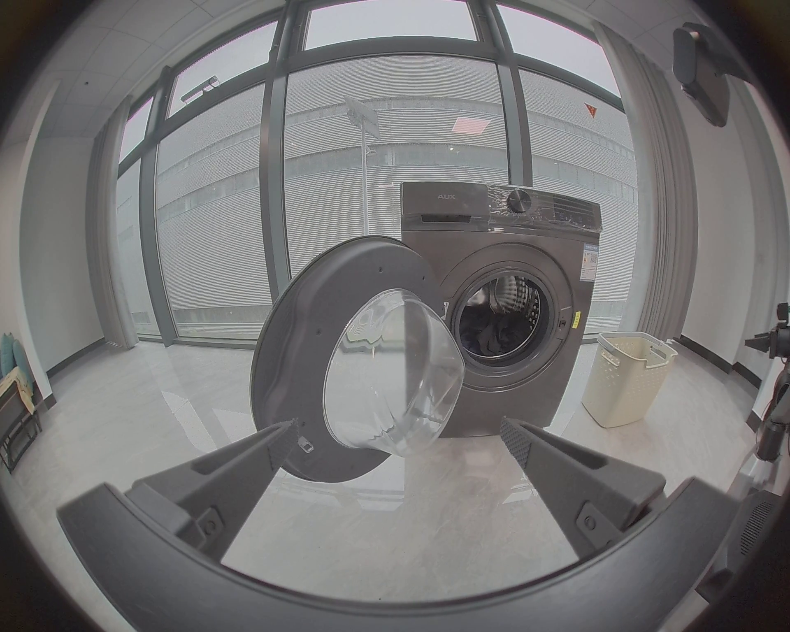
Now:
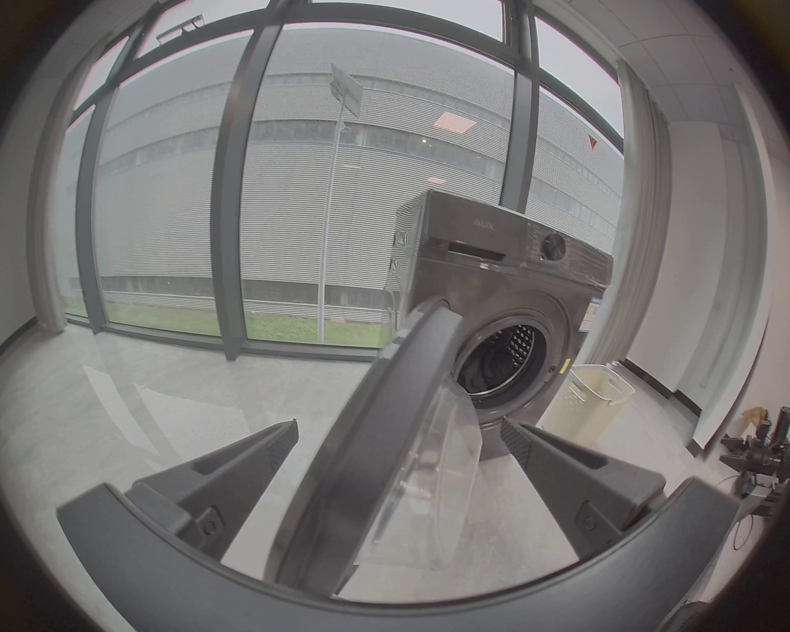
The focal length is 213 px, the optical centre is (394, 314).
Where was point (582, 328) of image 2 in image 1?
[583, 278]
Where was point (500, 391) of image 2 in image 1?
[515, 354]
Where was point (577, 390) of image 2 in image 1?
[609, 356]
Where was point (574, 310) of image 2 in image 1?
[565, 258]
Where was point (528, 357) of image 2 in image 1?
[538, 317]
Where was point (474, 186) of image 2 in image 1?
[481, 179]
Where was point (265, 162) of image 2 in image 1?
[301, 193]
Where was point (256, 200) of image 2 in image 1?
[303, 229]
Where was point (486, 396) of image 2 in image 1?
[500, 359]
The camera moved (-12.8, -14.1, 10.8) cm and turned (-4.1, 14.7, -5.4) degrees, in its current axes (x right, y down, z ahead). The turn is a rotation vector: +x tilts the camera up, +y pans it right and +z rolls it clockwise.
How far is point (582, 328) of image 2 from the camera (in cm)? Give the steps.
Match in image 1: (583, 278)
Lens distortion: too large to triangulate
Estimated depth ≈ 49.6 cm
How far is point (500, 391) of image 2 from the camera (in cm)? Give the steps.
Match in image 1: (515, 354)
Lens distortion: too large to triangulate
Estimated depth ≈ 62.4 cm
